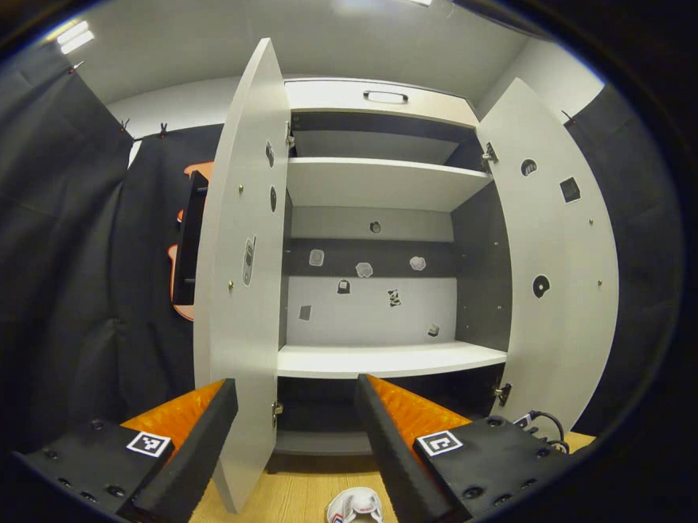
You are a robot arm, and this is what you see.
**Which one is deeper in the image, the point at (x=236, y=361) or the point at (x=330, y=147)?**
That would be the point at (x=330, y=147).

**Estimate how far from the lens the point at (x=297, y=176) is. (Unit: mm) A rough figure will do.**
It's about 554 millimetres away.

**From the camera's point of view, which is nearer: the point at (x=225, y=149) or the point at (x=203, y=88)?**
The closer one is the point at (x=225, y=149).

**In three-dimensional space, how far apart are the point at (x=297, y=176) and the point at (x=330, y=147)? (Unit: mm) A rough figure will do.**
About 221 millimetres, straight-line.

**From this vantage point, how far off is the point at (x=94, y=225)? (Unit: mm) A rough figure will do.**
That's 556 millimetres.

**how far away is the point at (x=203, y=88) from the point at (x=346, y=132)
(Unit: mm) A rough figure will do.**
About 1906 millimetres apart.

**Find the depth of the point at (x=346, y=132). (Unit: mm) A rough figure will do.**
Around 614 millimetres.

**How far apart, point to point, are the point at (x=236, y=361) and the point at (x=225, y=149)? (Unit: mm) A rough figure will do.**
The distance is about 215 millimetres.

